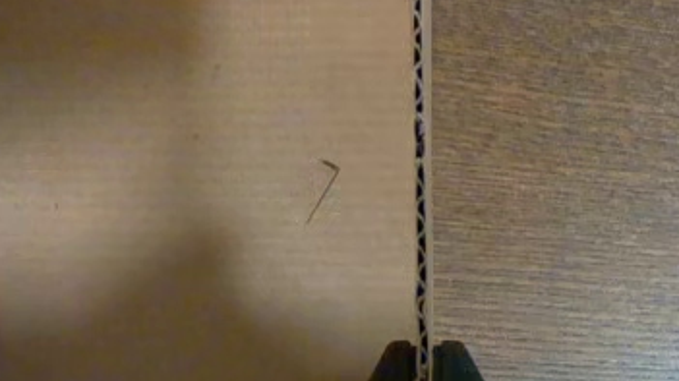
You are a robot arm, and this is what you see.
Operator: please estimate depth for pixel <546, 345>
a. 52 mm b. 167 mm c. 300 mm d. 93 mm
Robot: b
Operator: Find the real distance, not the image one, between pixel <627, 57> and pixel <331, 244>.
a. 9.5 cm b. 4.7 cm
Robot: a
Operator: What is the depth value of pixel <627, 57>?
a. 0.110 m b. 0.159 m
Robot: b
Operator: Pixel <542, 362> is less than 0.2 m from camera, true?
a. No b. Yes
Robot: b
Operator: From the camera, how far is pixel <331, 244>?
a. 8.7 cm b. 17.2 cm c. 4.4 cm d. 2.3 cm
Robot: b
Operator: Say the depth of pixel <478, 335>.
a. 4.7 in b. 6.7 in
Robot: b
